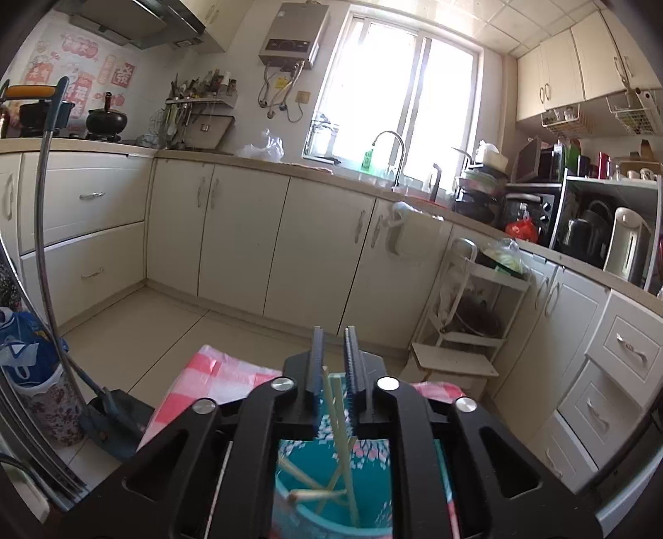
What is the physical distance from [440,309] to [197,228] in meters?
1.173

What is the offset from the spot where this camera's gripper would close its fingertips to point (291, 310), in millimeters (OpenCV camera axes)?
(-184, 156, 1059)

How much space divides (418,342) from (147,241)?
4.909 feet

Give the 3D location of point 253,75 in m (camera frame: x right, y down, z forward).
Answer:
(-0.523, -1.327, 1.310)

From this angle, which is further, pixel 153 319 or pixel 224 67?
pixel 224 67

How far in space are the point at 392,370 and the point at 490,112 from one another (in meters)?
1.844

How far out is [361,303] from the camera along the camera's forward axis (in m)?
1.156

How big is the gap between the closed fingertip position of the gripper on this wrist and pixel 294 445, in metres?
0.147

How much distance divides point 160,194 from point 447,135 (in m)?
1.829

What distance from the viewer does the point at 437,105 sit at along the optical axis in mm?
1423

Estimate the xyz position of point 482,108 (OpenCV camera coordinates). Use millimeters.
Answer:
(1089, -1158, 1311)

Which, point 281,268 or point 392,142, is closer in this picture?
point 281,268

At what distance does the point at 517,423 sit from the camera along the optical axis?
673 millimetres

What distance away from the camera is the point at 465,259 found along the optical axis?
876mm

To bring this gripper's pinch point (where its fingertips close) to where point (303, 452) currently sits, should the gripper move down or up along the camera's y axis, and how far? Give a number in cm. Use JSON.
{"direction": "down", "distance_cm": 13.4}

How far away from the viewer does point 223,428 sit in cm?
6.2

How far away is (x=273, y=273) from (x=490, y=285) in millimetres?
1038

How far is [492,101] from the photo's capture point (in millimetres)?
1281

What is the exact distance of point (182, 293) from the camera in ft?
3.942

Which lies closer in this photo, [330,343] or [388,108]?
[330,343]

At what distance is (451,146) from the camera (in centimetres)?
149.5

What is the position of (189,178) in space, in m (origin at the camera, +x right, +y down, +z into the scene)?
(-0.671, -0.433, 1.028)

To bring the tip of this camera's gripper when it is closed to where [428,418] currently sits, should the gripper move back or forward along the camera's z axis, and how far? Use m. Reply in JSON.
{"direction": "back", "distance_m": 0.069}

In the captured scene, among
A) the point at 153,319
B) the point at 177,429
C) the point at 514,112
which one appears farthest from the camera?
the point at 514,112

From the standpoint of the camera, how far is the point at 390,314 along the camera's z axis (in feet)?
3.812

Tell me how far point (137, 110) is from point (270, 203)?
132.6 cm

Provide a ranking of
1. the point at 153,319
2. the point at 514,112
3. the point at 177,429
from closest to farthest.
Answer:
the point at 177,429, the point at 153,319, the point at 514,112
